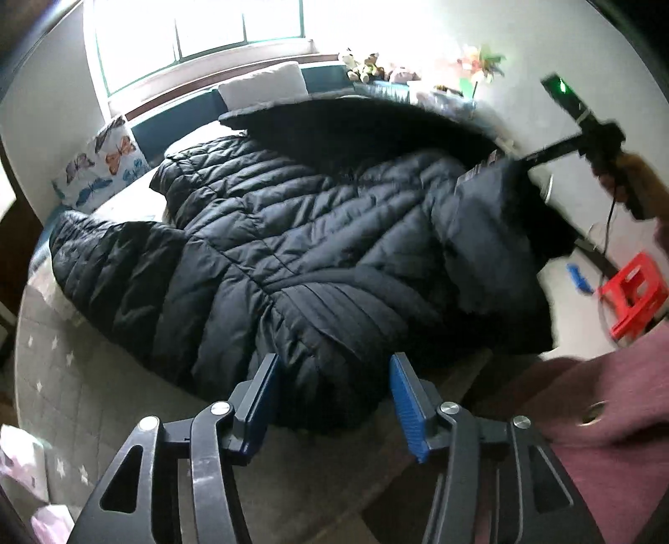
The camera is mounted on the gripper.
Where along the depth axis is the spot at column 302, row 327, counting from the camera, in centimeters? 13.7
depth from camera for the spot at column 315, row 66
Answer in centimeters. 143.3
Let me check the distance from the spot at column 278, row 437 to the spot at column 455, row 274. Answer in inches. 7.0
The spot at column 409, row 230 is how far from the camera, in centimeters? 16.3
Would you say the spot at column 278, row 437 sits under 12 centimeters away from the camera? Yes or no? no
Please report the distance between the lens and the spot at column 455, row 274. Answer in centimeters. 13.4
